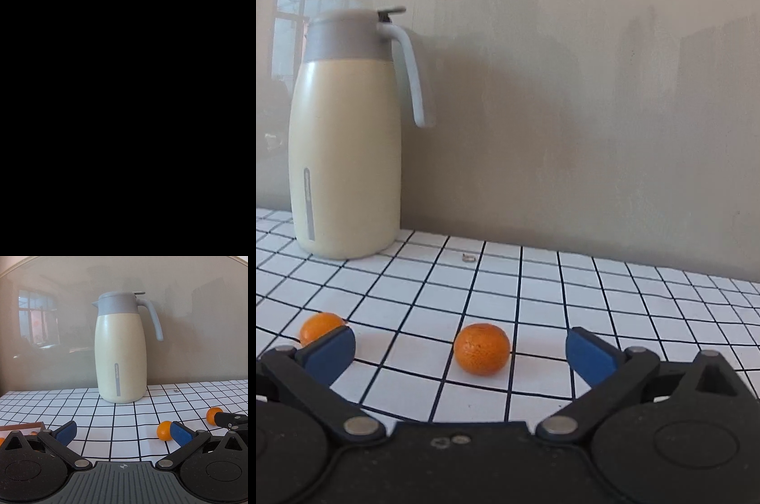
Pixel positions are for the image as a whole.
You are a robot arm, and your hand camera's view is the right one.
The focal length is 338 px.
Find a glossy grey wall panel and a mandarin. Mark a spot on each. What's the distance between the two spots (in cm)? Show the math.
Glossy grey wall panel: pixel (583, 102), depth ≈ 36.1 cm
Mandarin: pixel (482, 349), depth ≈ 21.6 cm
Gap in the image plane ≈ 27.8 cm
Depth gap = 36.1 - 21.6 = 14.5 cm
Distance = sqrt(gap in the image plane^2 + depth gap^2) = sqrt(27.8^2 + 14.5^2) = 31.4 cm
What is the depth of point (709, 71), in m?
0.30
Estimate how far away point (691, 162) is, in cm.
35.6
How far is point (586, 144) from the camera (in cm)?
38.1
